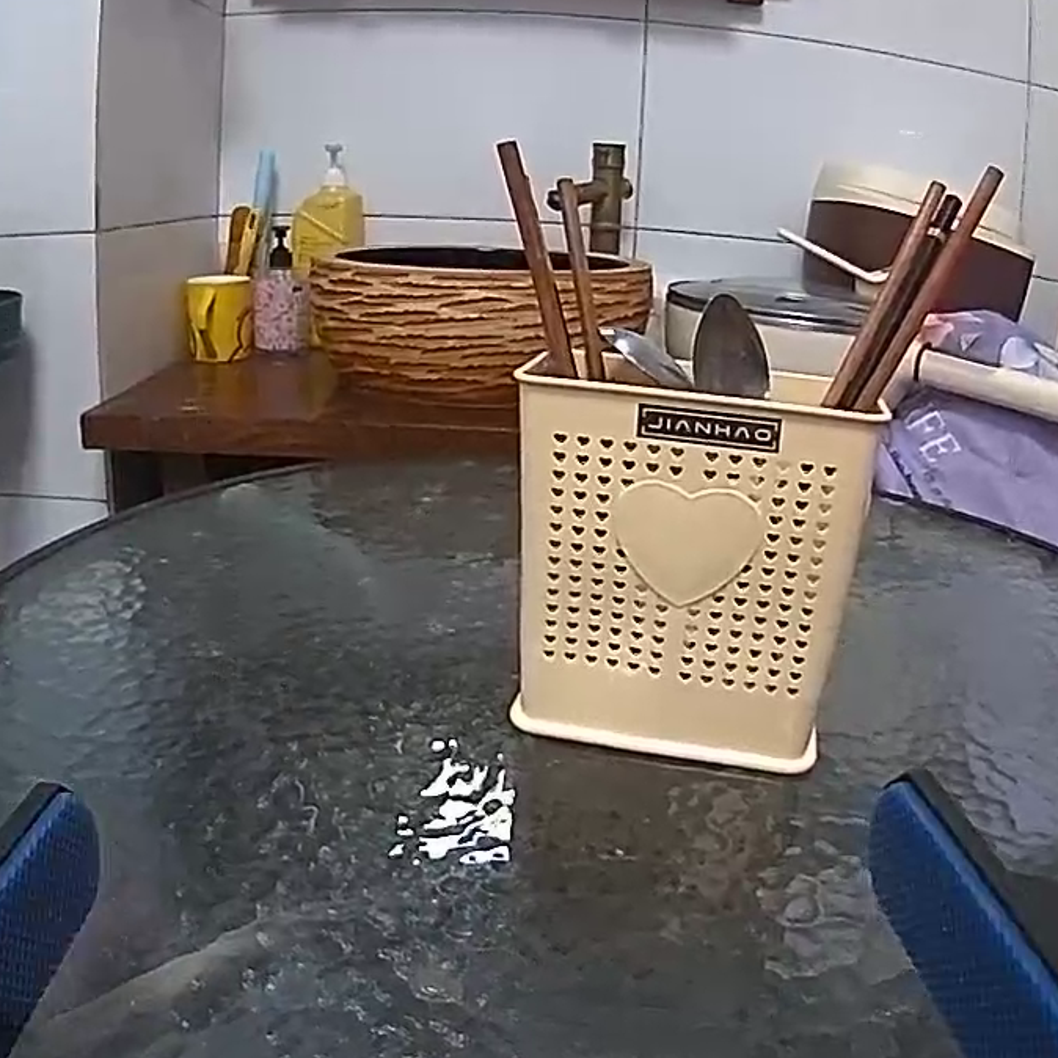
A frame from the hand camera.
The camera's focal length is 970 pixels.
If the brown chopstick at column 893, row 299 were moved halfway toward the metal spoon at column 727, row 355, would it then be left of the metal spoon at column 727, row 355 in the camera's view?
no
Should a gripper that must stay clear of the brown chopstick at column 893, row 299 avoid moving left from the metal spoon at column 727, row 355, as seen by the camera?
no
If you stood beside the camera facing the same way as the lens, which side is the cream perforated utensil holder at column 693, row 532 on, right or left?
right
